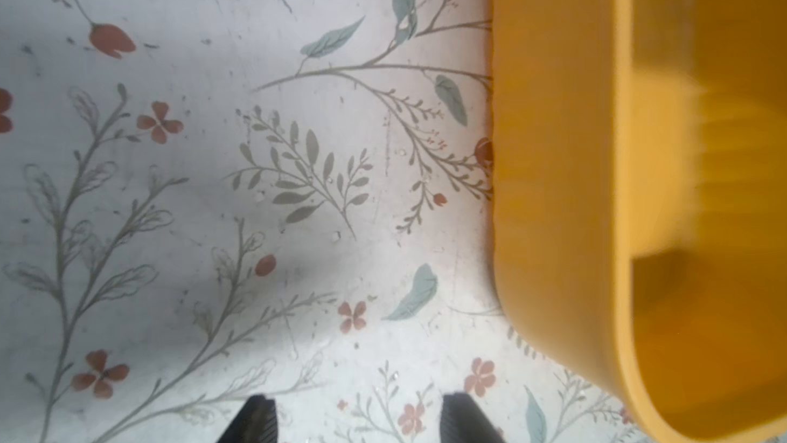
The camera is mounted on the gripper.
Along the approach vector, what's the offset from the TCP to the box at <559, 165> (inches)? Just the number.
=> 2.0
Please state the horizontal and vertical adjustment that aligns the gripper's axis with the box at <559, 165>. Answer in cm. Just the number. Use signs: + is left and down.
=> -6.7, -4.6
